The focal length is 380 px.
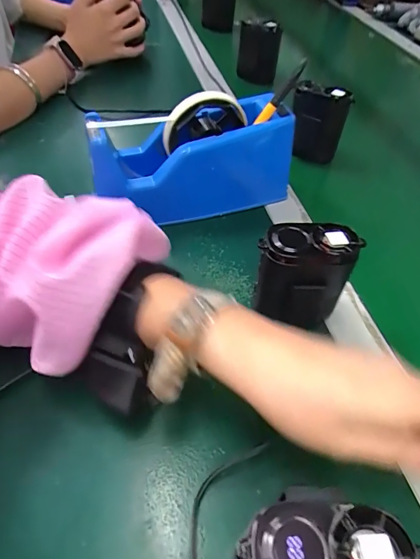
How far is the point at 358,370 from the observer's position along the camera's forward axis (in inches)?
7.86

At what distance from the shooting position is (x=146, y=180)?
1.193 feet

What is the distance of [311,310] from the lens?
0.970 feet

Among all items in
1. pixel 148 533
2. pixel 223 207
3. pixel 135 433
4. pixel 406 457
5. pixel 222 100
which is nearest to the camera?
pixel 406 457

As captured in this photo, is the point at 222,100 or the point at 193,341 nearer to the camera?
the point at 193,341

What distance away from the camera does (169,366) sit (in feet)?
0.703

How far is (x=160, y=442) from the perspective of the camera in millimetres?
251

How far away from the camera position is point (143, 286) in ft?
0.770

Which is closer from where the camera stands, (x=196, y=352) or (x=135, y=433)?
(x=196, y=352)

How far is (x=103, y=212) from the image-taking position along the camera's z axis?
0.246 meters

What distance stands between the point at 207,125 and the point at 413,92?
2.489 feet

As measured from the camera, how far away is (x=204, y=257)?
36.8 centimetres

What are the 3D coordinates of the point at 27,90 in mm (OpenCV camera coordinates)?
(-233, -241, 490)

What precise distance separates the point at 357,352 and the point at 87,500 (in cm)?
18.1

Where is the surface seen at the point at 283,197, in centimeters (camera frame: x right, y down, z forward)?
(8.2, -9.2, 43.0)

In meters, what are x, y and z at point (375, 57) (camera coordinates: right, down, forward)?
(0.447, -0.602, 1.036)

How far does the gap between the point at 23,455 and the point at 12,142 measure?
0.388 meters

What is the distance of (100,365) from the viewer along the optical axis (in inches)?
9.56

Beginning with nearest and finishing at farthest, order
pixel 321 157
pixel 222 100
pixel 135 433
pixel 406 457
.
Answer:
1. pixel 406 457
2. pixel 135 433
3. pixel 222 100
4. pixel 321 157

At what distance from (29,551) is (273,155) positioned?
37.0cm

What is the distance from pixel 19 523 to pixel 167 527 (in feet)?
0.277

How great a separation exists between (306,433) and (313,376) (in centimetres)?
2.9

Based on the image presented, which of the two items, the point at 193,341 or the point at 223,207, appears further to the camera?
the point at 223,207
